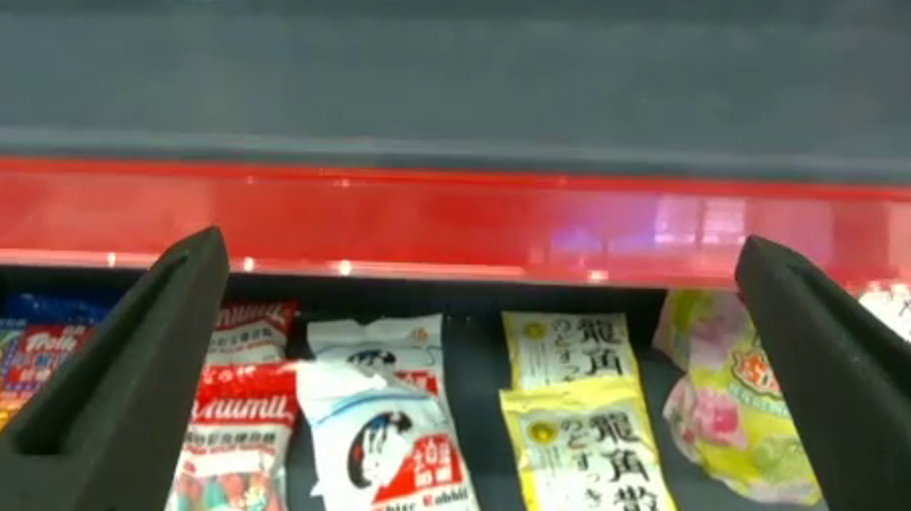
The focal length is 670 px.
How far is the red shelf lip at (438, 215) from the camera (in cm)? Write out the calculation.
Actual span ≈ 3.4 cm
Opposite edges: (436, 277), (440, 172)
Span in pixels = √((440 − 436)² + (277 − 172)²) = 105 px
Depth = focal length × actual span ÷ span in pixels = 670 × 3.4 ÷ 105 = 21.7 cm
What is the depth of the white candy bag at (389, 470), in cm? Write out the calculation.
Actual span ≈ 10.5 cm
Opposite edges: (321, 489), (460, 452)
Span in pixels = √((460 − 321)² + (489 − 452)²) = 144 px
Depth = focal length × actual span ÷ span in pixels = 670 × 10.5 ÷ 144 = 48.9 cm
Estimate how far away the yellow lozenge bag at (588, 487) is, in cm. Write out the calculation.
Actual span ≈ 10.7 cm
Opposite edges: (526, 501), (662, 471)
Span in pixels = √((662 − 526)² + (501 − 471)²) = 139 px
Depth = focal length × actual span ÷ span in pixels = 670 × 10.7 ÷ 139 = 51.6 cm
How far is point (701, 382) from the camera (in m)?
0.497
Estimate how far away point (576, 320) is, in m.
0.603
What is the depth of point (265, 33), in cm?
27.3
